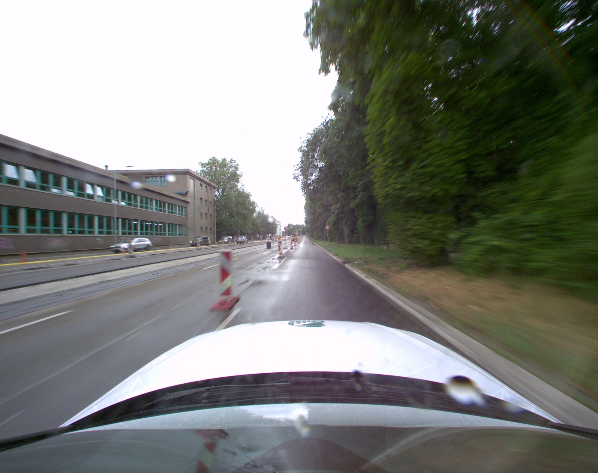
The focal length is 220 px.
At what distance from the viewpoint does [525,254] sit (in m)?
4.20

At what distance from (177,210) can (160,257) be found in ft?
117

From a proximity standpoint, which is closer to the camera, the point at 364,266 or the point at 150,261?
the point at 364,266

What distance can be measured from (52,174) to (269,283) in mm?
31069

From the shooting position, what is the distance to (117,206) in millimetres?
31442

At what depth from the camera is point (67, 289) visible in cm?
638

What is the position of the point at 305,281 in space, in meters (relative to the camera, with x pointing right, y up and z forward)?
(0.08, -1.51, 7.41)

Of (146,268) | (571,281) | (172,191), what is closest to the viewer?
(571,281)

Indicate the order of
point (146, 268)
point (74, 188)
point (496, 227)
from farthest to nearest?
point (74, 188)
point (146, 268)
point (496, 227)

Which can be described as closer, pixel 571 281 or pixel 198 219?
pixel 571 281

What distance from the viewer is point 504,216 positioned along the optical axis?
5139mm

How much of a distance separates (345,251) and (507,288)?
533 inches

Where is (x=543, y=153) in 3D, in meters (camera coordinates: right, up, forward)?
(6.23, 2.08, 5.81)

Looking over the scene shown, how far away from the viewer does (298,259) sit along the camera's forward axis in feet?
50.1

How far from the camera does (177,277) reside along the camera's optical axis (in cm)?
827

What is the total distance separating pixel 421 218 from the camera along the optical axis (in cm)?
694

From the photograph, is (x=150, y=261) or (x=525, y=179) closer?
(x=525, y=179)

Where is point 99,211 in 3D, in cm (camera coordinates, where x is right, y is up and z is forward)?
(-2609, 297, 2861)

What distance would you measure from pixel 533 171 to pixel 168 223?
1945 inches

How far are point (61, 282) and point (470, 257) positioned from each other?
40.7 ft

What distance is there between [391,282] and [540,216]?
11.8 feet

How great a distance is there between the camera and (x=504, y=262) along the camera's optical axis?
4.78 metres

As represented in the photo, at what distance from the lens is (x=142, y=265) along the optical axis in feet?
39.4
